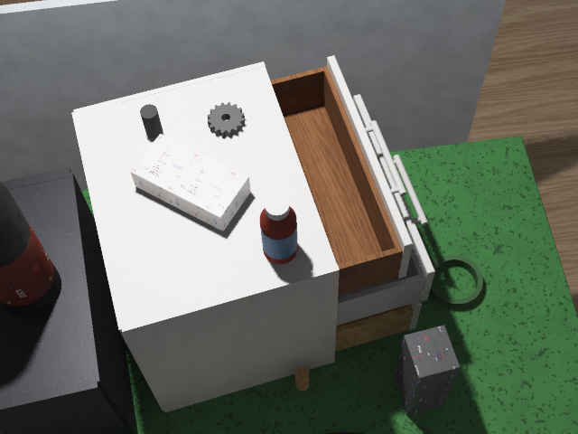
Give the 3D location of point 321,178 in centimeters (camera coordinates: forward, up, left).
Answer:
(136.4, 6.0, -5.2)

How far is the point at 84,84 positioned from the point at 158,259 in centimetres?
72.7

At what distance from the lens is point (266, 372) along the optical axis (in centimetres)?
142.0

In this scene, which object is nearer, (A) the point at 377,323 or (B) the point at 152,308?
(B) the point at 152,308

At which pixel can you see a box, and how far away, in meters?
[425, 370], 1.267 meters

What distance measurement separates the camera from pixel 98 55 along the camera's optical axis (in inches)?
67.15

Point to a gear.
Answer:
(226, 114)

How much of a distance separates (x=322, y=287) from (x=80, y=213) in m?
0.397

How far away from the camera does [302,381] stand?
1410 millimetres

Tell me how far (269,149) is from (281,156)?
0.021m

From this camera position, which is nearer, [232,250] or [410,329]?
[232,250]

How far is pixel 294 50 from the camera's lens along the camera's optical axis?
176.7 cm

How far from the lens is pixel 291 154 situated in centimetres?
125.0

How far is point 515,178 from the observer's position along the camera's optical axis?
64.66 inches

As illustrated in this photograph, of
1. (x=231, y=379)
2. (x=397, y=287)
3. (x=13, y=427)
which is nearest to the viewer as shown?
(x=13, y=427)

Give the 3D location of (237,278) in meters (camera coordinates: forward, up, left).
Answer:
(1.157, -0.082, 0.069)

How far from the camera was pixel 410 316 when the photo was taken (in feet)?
4.713

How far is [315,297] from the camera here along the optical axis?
3.982 ft

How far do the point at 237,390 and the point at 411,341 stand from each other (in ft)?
1.086
